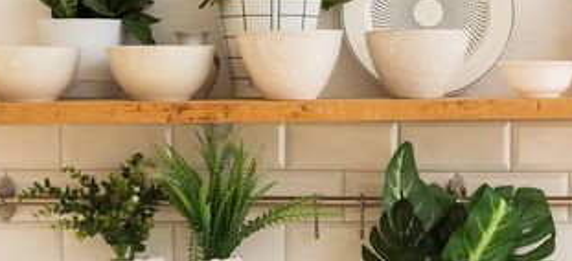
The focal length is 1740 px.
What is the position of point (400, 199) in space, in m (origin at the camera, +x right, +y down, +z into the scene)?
(0.19, 0.11, 2.87)

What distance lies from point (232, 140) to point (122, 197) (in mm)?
222

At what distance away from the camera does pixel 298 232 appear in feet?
9.99

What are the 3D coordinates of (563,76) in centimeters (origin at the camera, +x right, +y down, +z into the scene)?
(45, -9, 280)

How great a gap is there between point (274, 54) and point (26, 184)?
571 mm

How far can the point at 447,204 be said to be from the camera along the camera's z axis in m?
2.89

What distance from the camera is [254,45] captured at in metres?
2.80

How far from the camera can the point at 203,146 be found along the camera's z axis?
3037 millimetres

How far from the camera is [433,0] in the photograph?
302 centimetres

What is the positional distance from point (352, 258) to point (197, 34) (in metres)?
0.47

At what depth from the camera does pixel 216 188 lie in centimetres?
295

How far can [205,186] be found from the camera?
117 inches

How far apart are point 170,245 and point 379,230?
0.40m

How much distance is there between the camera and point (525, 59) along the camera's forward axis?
3025mm

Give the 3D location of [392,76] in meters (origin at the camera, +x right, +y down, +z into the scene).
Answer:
(0.17, -0.09, 2.83)

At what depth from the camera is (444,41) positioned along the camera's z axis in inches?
110

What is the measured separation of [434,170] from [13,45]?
2.51 feet

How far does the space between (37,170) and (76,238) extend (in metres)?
0.15
